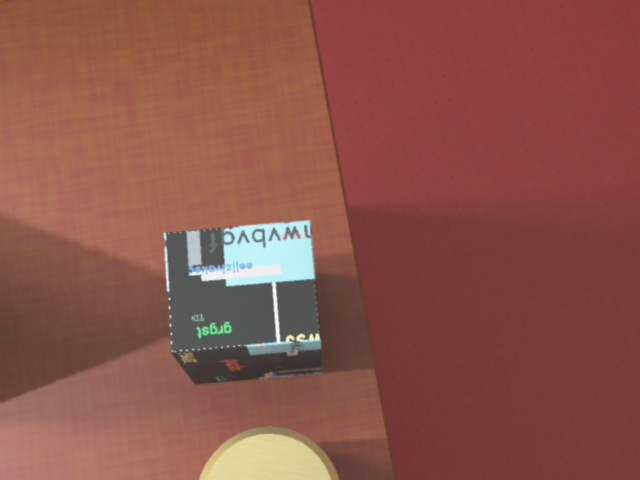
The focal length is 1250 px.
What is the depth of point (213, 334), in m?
0.64
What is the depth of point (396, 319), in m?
1.56
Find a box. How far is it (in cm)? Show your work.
Pixel: (243, 302)
Endpoints: (169, 309), (316, 297)
Size in pixels = √((316 - 169)² + (309 - 297)²) = 147 px
Real size ≈ 7.5 cm
Distance from the camera = focal length × real size / size in pixels = 1250 × 7.5 / 147 = 63.8 cm
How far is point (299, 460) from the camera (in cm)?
63.4
